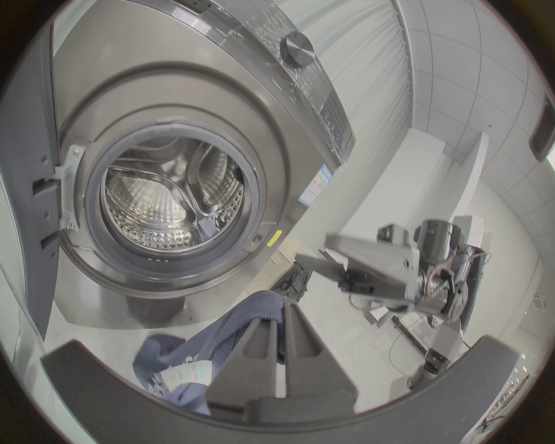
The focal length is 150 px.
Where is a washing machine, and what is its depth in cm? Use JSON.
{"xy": [199, 118], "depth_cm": 16.1}
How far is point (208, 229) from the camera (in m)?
0.518
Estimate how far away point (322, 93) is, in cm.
21.6
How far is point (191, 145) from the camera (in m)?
0.387
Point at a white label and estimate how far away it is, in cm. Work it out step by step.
Pixel: (322, 178)
Edge pixels: (303, 204), (329, 169)
Span in pixels = √((329 - 303)² + (204 - 169)²) = 44 px
Physical span ≈ 11.3 cm
Depth = focal length × physical span / span in pixels = 150 × 11.3 / 44 = 38.5 cm
